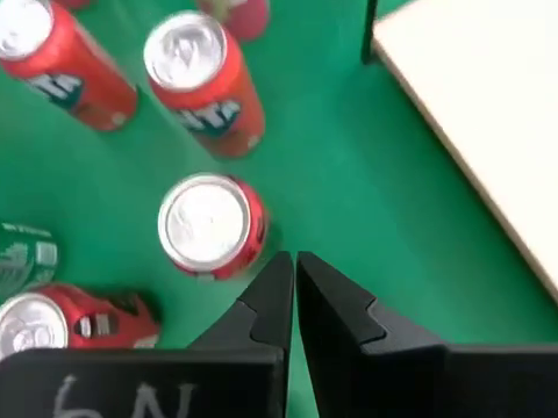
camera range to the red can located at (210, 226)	210 mm
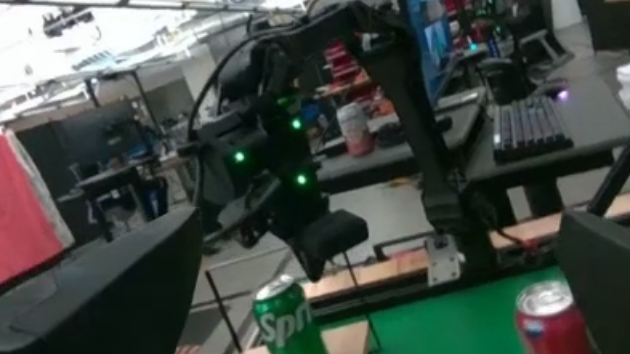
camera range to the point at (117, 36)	4834 mm
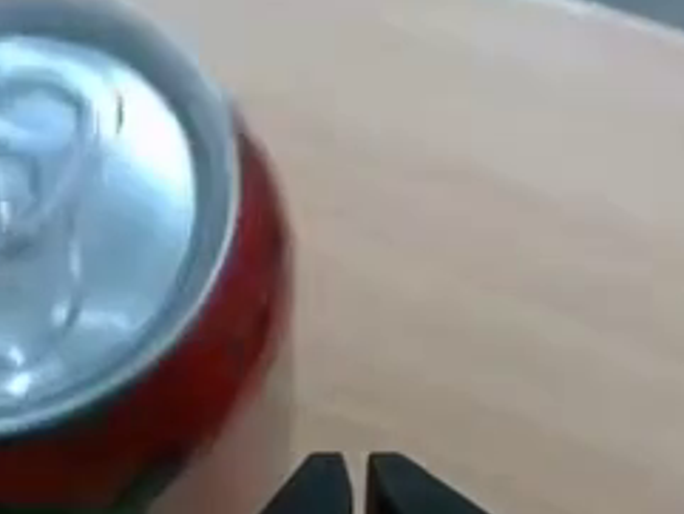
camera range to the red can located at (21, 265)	90 mm
